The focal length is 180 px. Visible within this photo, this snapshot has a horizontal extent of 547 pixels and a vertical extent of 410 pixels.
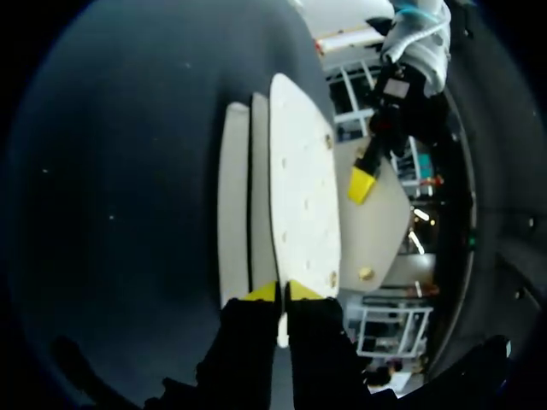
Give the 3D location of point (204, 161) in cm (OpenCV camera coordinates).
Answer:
(-5.8, -3.8, 12.5)

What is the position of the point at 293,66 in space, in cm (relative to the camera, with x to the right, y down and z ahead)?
(2.4, -29.6, 28.0)

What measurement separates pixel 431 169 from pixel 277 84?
9.133ft

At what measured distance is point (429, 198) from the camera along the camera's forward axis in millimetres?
2916

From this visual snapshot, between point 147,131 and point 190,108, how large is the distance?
0.042 meters

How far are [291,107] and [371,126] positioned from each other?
4.07 inches

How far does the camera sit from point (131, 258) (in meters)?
0.075

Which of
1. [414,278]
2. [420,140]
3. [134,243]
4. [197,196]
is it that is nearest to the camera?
[134,243]

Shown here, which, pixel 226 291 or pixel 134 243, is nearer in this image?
pixel 134 243

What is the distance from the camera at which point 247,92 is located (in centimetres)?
16.6

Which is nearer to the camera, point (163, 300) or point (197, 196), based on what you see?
point (163, 300)

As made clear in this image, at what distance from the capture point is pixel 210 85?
0.410ft

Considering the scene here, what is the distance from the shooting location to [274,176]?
0.111 m

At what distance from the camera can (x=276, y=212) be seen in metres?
0.108

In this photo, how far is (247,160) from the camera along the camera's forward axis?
0.160 metres

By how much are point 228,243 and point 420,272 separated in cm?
479.2

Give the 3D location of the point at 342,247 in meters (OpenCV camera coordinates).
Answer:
(0.074, 0.043, 0.211)

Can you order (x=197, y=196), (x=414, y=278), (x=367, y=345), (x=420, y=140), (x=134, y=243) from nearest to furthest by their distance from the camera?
(x=134, y=243) < (x=197, y=196) < (x=420, y=140) < (x=367, y=345) < (x=414, y=278)

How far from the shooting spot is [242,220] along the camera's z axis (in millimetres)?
152

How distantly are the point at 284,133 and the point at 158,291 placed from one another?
137mm

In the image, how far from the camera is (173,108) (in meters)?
0.098

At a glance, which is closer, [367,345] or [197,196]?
[197,196]

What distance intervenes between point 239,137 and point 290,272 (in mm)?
122
